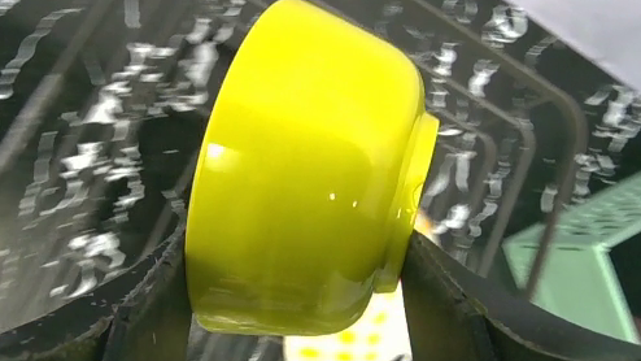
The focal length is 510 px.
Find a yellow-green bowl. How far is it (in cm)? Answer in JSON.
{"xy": [319, 140], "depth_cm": 12.0}
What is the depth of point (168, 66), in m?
0.34
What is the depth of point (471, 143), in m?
0.40
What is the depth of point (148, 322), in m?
0.10
